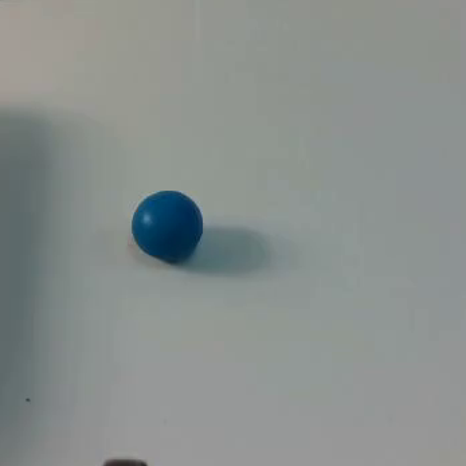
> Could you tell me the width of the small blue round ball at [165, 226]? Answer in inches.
About 1.7 in across.
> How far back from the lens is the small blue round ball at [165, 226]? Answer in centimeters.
49.1 cm or so.
